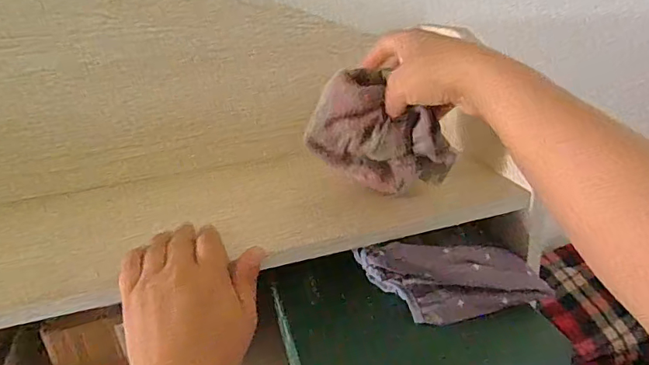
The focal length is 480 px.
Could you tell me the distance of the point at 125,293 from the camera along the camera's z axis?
0.335m

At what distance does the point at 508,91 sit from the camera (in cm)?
32.5

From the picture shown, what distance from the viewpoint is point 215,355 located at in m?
0.325

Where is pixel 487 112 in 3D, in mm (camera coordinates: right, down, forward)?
(113, -48, 337)

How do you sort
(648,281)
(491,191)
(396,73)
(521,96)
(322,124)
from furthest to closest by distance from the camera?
(491,191), (322,124), (396,73), (521,96), (648,281)

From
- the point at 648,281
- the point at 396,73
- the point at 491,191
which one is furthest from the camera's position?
the point at 491,191

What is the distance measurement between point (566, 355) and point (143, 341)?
1.778ft

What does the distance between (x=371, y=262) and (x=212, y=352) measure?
0.172 m

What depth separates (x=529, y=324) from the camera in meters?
0.652

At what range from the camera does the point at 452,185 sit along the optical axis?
1.704 feet

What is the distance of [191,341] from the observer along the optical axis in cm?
31.5

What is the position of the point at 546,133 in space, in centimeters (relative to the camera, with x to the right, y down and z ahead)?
(14.1, -3.1, 30.8)

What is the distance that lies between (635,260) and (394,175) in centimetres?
20.8

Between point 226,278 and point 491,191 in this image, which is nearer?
point 226,278

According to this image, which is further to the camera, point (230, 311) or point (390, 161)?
point (390, 161)

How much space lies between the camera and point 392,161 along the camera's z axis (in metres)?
0.432

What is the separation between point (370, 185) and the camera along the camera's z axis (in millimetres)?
442

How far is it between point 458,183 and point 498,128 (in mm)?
192

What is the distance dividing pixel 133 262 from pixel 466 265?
0.266 m

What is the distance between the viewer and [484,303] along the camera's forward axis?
1.372ft

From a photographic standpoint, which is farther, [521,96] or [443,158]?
[443,158]

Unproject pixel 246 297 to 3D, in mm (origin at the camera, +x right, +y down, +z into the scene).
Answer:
(-57, 84, 355)
